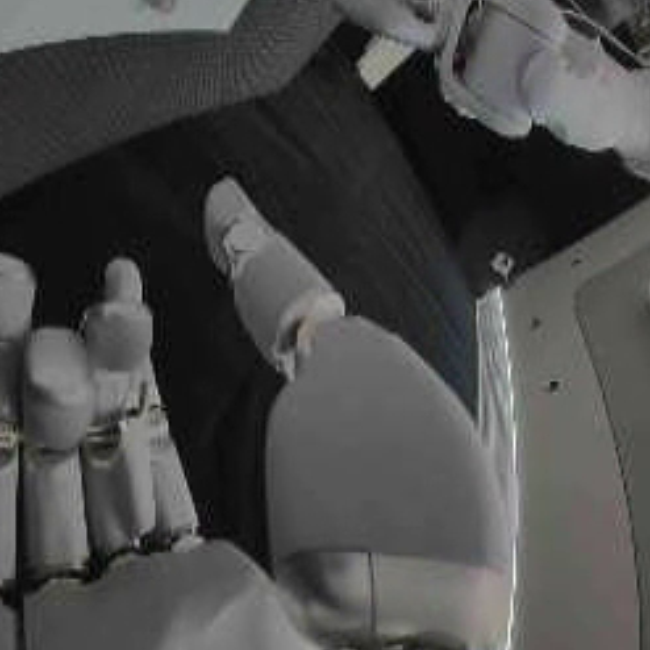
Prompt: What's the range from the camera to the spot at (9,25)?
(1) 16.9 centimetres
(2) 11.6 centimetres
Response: (2) 11.6 centimetres

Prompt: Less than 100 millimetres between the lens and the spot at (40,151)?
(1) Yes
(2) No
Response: (2) No

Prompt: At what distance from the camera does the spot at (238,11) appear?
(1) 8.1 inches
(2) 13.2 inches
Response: (2) 13.2 inches

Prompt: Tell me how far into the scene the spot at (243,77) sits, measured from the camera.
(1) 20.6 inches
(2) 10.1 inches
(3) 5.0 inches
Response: (1) 20.6 inches

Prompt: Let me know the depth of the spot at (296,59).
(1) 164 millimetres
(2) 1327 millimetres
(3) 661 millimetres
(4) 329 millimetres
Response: (3) 661 millimetres

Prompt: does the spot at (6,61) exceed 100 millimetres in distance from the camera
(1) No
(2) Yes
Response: (2) Yes

